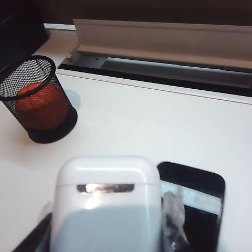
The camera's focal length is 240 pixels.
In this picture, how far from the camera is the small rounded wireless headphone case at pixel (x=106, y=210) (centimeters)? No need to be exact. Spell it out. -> nine centimetres
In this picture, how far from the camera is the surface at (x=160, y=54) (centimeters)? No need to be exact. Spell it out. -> forty-six centimetres
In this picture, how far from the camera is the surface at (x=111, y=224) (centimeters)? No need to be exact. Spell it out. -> nine centimetres
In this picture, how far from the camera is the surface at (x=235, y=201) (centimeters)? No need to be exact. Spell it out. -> twenty-six centimetres
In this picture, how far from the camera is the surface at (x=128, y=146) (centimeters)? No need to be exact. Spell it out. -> thirty-four centimetres
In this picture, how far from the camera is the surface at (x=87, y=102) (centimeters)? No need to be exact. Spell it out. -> forty-one centimetres
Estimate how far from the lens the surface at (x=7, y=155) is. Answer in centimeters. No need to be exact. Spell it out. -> thirty-seven centimetres
